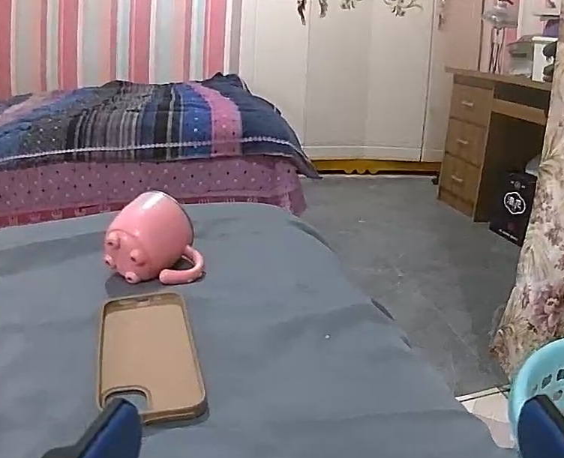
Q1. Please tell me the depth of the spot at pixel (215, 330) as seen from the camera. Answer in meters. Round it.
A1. about 0.36 m

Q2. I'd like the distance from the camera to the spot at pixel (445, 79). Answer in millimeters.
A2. about 2785 mm

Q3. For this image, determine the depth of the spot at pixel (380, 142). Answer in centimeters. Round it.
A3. about 287 cm

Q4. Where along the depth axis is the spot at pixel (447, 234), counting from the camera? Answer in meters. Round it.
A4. about 1.98 m

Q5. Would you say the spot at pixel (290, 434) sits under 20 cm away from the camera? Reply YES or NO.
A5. NO

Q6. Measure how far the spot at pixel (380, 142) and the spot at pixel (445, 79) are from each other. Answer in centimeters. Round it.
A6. about 61 cm

